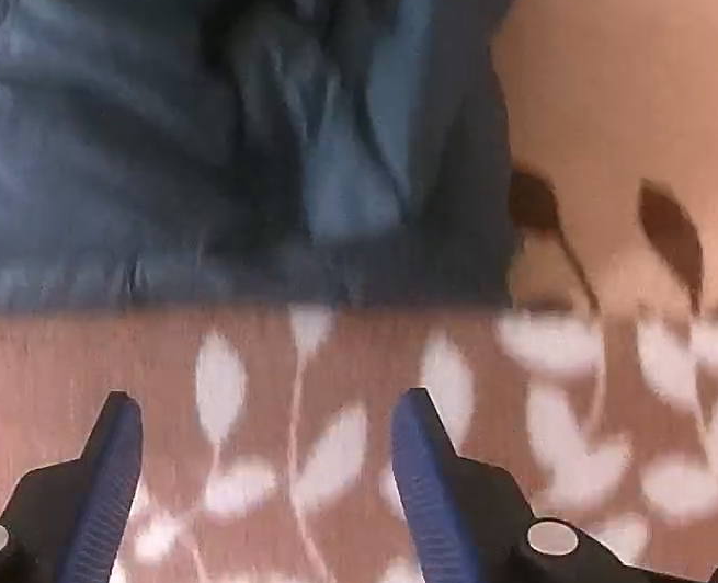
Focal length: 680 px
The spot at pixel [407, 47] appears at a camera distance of 14.0 centimeters.
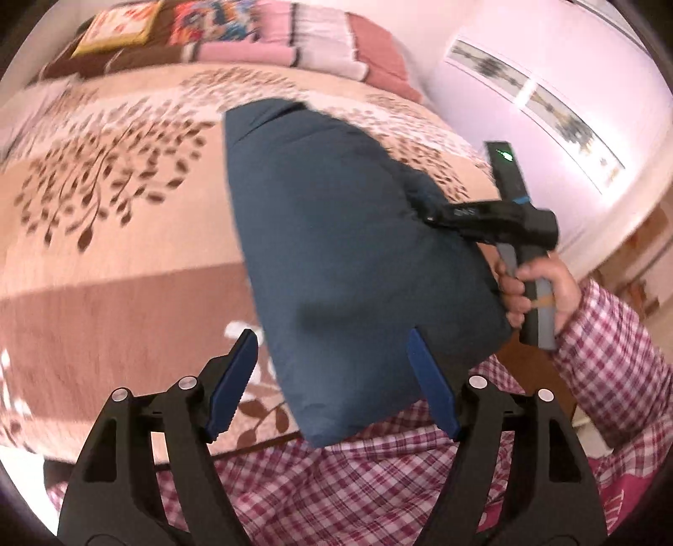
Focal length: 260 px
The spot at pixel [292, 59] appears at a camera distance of 74.2 centimeters.
